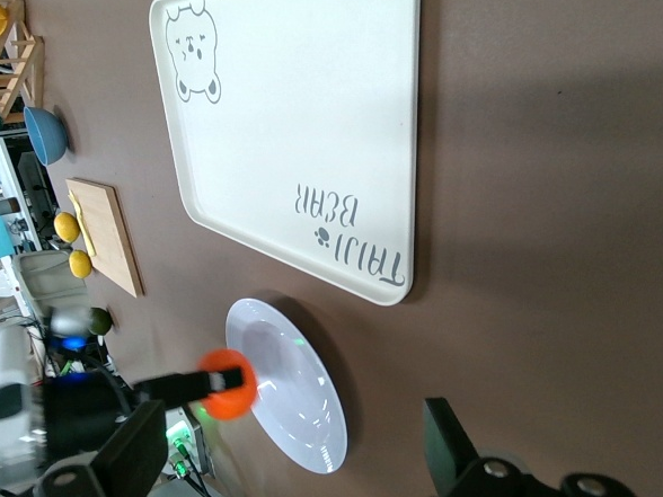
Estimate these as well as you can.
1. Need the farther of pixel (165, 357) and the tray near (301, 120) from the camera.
Pixel (165, 357)
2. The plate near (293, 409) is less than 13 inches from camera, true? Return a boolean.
False
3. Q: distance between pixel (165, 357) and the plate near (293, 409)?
About 21 inches
